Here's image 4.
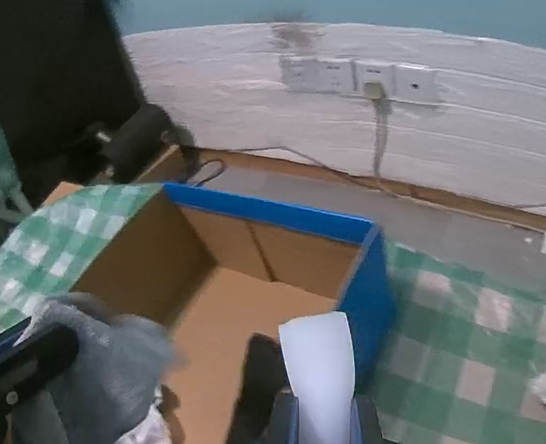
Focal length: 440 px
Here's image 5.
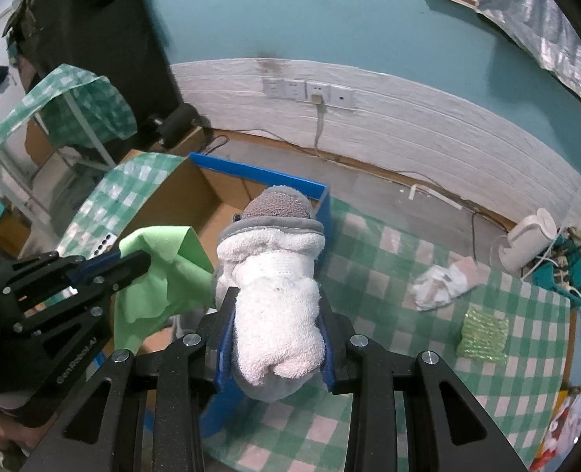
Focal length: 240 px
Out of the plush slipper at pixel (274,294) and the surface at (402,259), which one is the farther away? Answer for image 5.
Probably the surface at (402,259).

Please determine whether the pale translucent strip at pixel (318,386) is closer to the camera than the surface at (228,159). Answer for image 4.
Yes

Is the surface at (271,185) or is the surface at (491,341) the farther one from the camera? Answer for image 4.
The surface at (271,185) is further.

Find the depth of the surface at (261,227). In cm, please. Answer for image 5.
About 12.1 cm from the camera.

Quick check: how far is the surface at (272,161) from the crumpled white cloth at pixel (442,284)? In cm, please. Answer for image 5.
roughly 86.5 cm

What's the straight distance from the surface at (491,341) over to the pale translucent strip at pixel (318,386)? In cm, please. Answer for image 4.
28.7 cm or so.

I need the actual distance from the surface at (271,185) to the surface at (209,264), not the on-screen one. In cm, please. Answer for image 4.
Roughly 70.1 cm in a straight line.

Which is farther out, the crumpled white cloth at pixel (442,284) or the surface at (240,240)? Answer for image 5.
The crumpled white cloth at pixel (442,284) is the more distant one.

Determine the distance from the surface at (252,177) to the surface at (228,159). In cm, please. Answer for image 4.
Close to 11.6 cm.

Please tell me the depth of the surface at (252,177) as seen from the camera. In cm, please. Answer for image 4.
The camera is 120.4 cm from the surface at (252,177).

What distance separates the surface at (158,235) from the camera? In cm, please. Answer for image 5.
It's about 15.5 cm away.

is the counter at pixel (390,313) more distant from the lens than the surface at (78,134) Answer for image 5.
No

